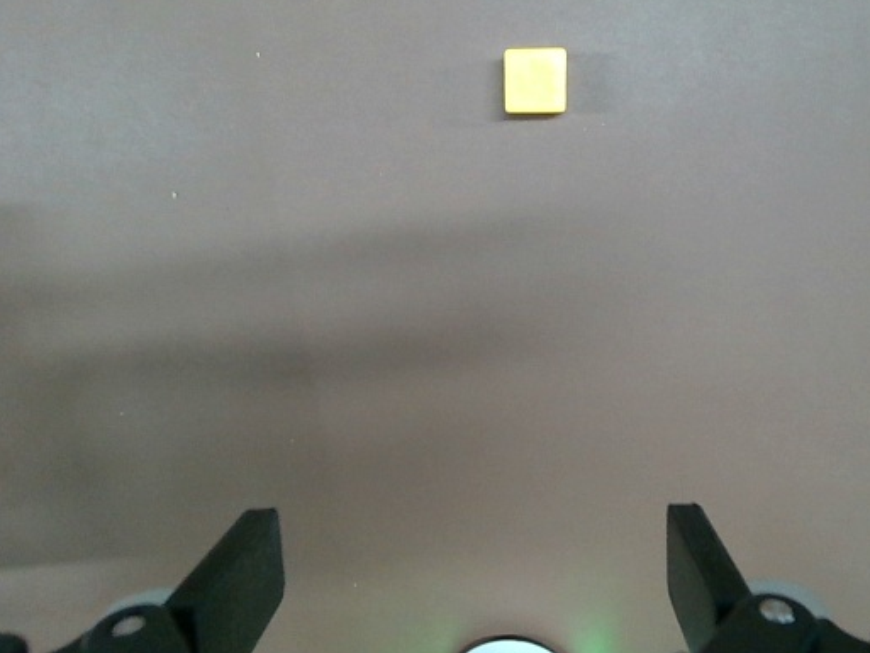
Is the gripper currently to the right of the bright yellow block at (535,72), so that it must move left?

no

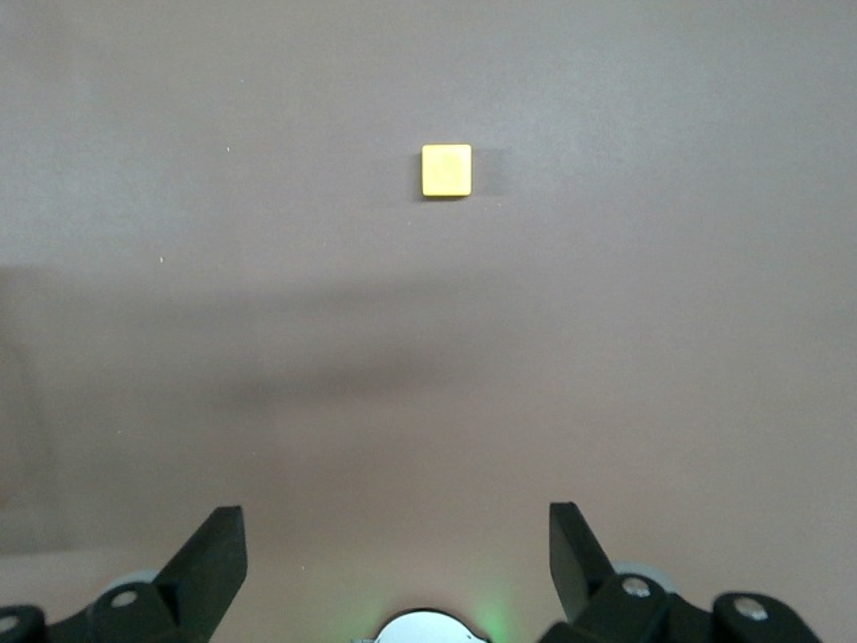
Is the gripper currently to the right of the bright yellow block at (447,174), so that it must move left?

no

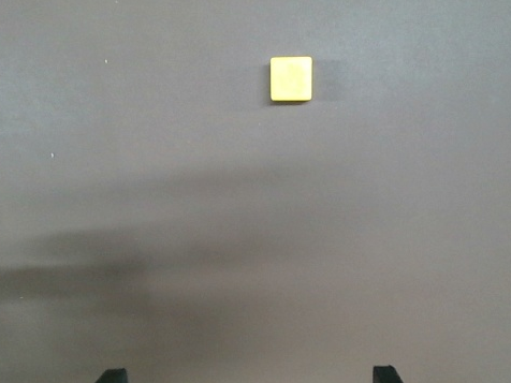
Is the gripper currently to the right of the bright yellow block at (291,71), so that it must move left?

no

